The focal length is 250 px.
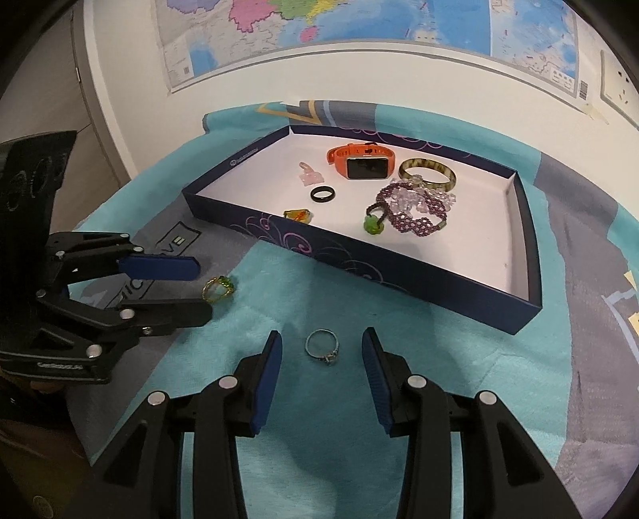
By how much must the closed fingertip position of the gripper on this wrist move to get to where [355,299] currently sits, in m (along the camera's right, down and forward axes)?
(0.020, -0.023, 0.017)

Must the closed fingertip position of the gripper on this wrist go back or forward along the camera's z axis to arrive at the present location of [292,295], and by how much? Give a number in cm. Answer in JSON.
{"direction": "forward", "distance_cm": 2.4}

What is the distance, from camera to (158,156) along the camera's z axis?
2.520 ft

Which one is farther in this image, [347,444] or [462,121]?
[462,121]

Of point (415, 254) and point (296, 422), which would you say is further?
point (415, 254)

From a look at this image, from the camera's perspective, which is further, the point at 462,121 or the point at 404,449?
the point at 462,121

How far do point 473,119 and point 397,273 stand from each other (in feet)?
0.981

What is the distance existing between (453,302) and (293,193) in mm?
170

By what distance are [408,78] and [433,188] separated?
20.9 cm

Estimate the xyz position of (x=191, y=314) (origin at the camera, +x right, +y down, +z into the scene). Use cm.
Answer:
(-7.2, 2.1, 12.1)

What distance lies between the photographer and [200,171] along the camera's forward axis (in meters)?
0.303

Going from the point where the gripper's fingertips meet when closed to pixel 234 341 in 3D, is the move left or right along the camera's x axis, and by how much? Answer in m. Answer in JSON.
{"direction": "left", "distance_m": 0.053}

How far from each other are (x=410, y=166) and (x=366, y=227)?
0.125m

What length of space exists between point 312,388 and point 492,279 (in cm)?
13.8

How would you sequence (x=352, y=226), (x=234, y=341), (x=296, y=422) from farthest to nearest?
(x=352, y=226) → (x=234, y=341) → (x=296, y=422)

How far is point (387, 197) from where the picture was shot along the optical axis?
0.192m

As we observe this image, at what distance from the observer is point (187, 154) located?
378 mm

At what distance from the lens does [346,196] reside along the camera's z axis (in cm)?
21.1

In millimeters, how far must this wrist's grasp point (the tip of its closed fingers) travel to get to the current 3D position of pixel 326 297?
31

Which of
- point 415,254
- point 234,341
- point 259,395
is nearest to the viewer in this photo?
point 259,395

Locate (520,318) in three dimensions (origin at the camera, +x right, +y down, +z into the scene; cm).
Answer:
(11.1, 2.4, 10.2)

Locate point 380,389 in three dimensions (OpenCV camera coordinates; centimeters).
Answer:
(2.2, 4.2, 8.2)

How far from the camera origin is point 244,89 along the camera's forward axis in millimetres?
387

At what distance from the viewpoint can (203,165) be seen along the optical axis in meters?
0.319

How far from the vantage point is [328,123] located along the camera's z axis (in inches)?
14.11

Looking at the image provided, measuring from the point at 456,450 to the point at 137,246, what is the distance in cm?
22.8

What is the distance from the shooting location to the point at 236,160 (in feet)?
0.808
